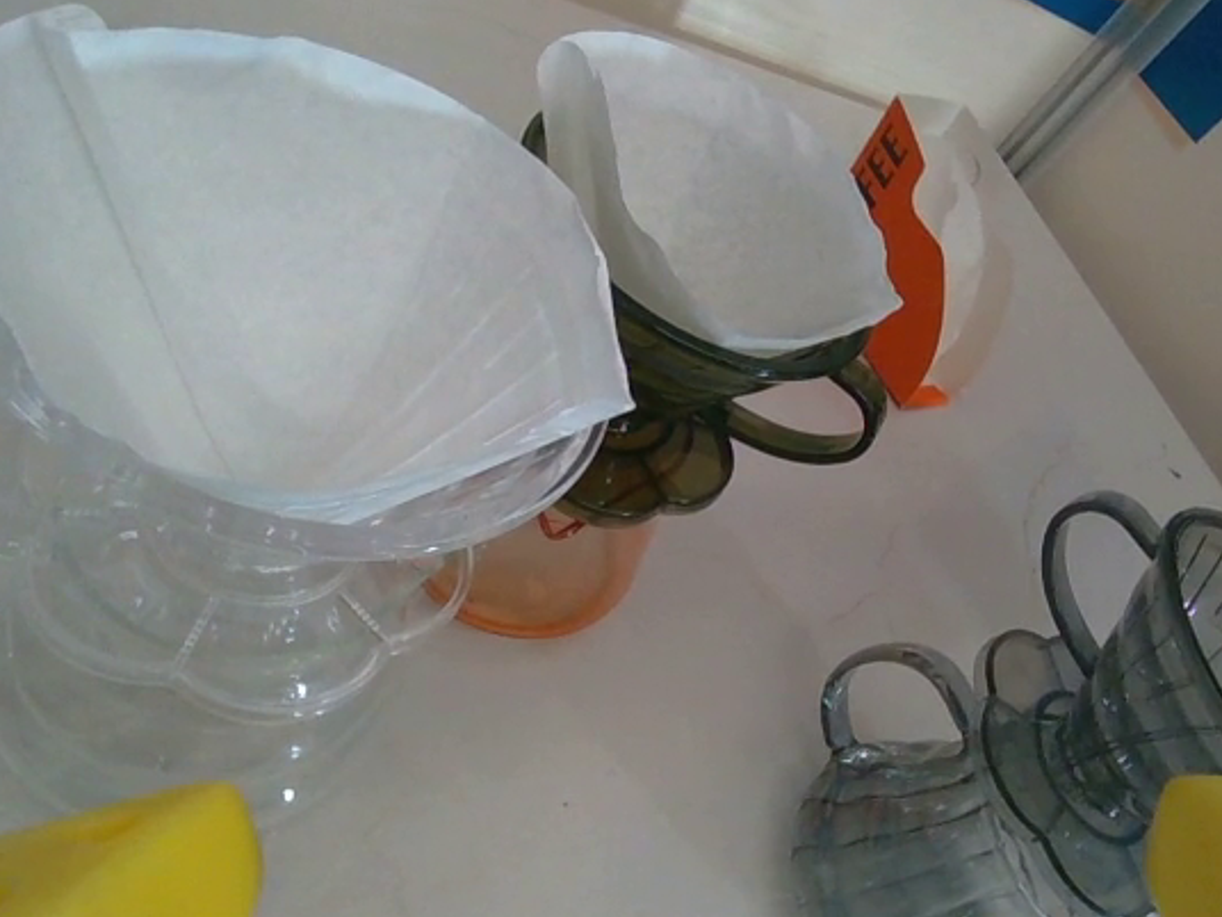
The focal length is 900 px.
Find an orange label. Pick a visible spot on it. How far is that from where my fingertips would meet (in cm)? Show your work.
Where the fingertips would meet: pixel (702, 825), depth: about 9.4 cm
Orange label: pixel (892, 163), depth: about 50.2 cm
Forward = object depth - fingertip depth = 50.2 - 9.4 = 40.8 cm
Right of the fingertips: about 11.4 cm
Down from the fingertips: about -22.0 cm
Straight-line distance = sqrt(forward^2 + right^2 + down^2) = sqrt(40.8^2 + 11.4^2 + (-22.0)^2) = 47.7 cm
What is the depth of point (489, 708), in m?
0.308
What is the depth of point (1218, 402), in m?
0.787
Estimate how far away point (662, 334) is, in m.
0.207
